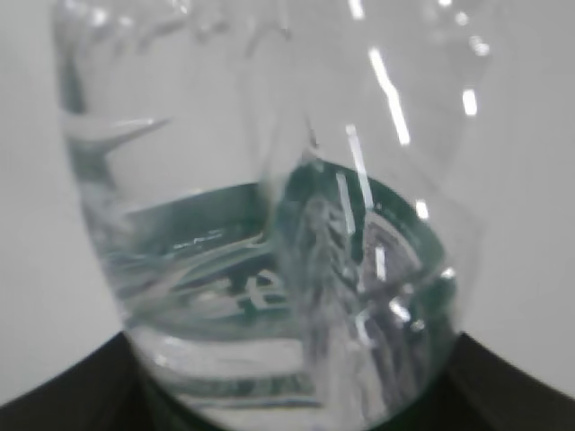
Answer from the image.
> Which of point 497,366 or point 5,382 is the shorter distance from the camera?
point 497,366
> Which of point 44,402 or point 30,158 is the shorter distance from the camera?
point 44,402
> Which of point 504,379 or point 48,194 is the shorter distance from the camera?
point 504,379
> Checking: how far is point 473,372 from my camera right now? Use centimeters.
7.4 centimetres
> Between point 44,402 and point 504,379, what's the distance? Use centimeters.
7.1 centimetres
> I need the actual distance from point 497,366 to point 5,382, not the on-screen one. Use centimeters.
24.6 centimetres
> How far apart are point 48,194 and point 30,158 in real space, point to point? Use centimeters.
2.2 centimetres
